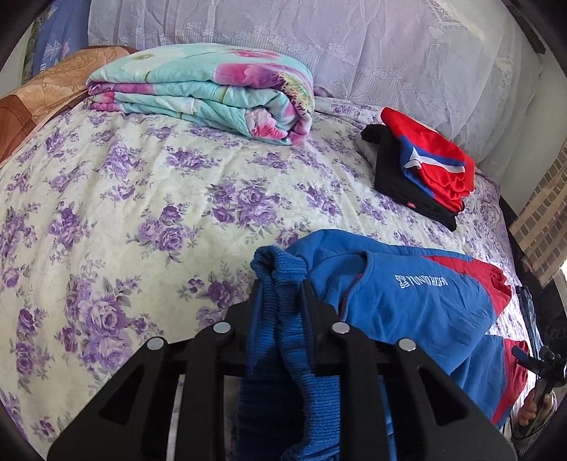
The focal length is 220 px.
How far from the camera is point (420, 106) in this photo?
53.5 centimetres

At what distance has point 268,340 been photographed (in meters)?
0.105

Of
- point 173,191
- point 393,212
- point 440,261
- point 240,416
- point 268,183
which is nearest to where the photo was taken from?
point 240,416

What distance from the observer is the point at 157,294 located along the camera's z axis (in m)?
0.119

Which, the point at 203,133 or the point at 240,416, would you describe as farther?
the point at 203,133

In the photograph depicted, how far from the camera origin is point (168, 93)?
25.7 centimetres

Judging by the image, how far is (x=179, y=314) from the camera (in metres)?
0.116

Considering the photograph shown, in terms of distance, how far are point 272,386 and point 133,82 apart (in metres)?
0.437

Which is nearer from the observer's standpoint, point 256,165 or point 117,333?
point 117,333

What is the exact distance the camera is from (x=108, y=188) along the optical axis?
0.144 m

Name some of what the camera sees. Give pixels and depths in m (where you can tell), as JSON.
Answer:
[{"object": "folded floral quilt", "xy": [213, 92], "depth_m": 0.263}, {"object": "lace-covered headboard", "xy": [354, 46]}, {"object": "ribbed blue waistband", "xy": [280, 270], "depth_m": 0.122}]

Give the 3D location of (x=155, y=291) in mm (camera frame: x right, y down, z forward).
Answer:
(-81, 37, 120)

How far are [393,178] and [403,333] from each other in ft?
0.904

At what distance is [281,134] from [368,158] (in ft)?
0.755

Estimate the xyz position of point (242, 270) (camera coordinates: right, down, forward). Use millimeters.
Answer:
(-28, 26, 150)

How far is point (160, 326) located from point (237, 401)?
62 mm

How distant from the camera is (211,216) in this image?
6.88 inches

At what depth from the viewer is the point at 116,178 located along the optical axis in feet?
0.515
